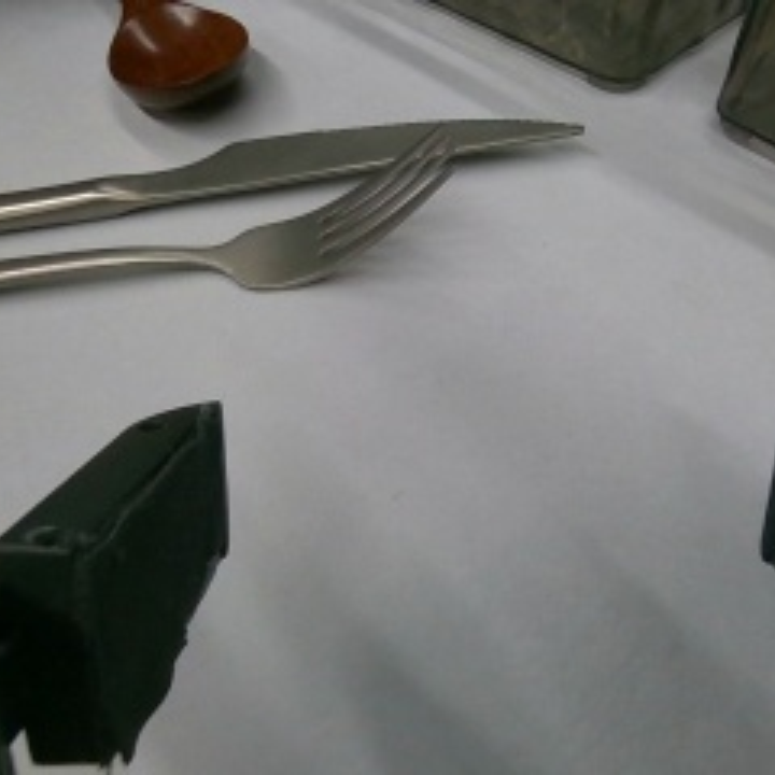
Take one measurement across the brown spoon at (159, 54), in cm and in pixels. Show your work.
Actual span ≈ 4.1 cm
Edge pixels: (111, 54), (243, 54)
Apparent span = 243 - 111 = 132 px
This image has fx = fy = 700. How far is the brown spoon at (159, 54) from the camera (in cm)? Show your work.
Depth = focal length × actual span / apparent span = 700 × 4.1 / 132 = 21.7 cm
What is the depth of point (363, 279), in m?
0.166
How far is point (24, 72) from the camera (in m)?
0.232
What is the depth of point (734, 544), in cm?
12.3
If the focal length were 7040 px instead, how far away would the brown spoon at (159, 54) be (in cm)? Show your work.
Depth = focal length × actual span / apparent span = 7040 × 4.1 / 132 = 218.7 cm
